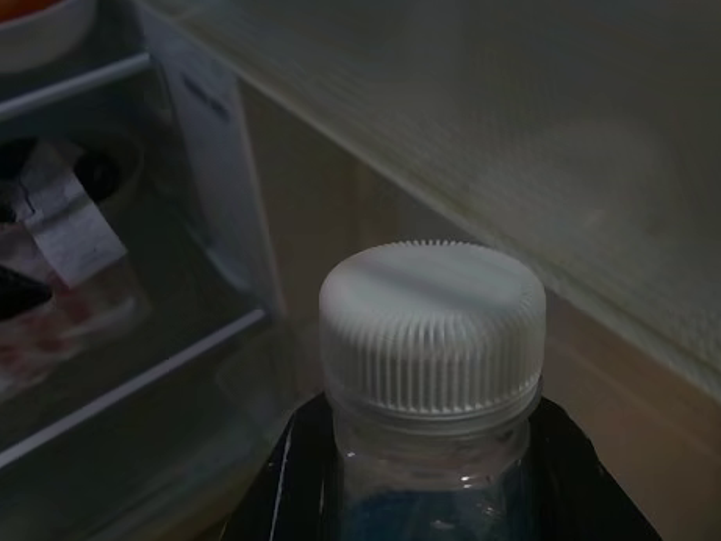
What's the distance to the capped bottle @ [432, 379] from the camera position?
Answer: Approximately 69mm.
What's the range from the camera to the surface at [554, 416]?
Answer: Approximately 82mm.
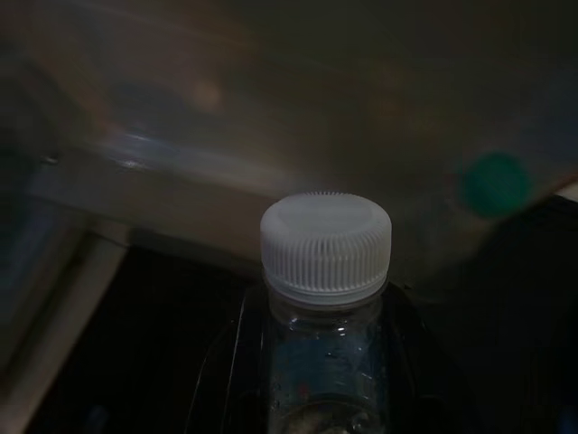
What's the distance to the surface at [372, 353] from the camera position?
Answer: Approximately 75mm.
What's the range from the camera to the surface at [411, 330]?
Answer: Approximately 74mm.
